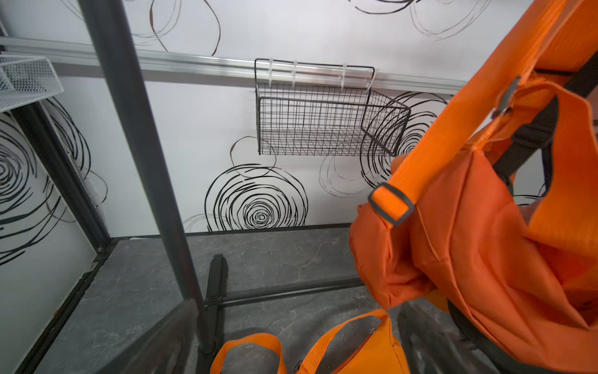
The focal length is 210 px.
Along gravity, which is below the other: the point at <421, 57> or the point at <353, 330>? the point at <353, 330>
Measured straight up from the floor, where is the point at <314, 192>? 95 mm
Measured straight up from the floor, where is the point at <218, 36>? 456 mm
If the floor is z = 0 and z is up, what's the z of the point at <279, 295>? 28 mm
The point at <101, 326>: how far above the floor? 0 mm
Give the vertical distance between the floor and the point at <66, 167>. 200 mm
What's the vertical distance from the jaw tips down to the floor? 367 mm
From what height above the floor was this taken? 461 mm
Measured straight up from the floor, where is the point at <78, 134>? 255 mm
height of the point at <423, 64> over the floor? 450 mm
